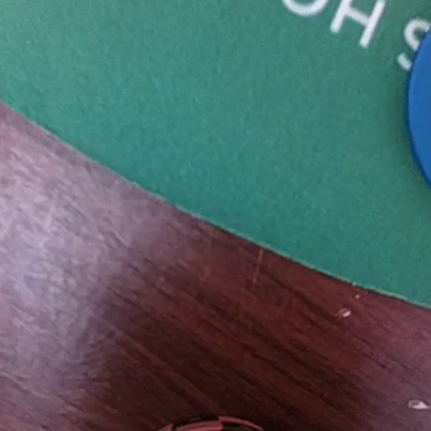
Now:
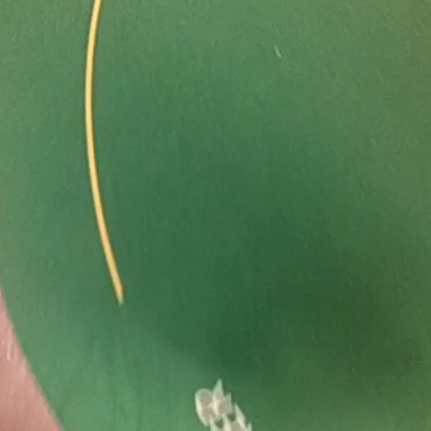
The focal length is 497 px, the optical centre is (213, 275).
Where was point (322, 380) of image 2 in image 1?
out of view
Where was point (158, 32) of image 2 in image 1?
out of view
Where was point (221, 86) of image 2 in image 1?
out of view
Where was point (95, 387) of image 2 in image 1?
out of view
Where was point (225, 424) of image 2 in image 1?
out of view
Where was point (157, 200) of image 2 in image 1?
out of view
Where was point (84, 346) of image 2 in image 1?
out of view
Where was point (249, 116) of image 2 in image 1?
out of view
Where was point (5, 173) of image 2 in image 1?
out of view
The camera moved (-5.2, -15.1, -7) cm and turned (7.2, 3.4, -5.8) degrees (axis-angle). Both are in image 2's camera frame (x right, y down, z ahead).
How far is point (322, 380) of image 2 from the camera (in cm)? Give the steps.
In image 1: out of view, so can't triangulate
Estimated depth ~ 14.6 cm
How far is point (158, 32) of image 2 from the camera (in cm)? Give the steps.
In image 1: out of view, so can't triangulate
Estimated depth ~ 13.0 cm
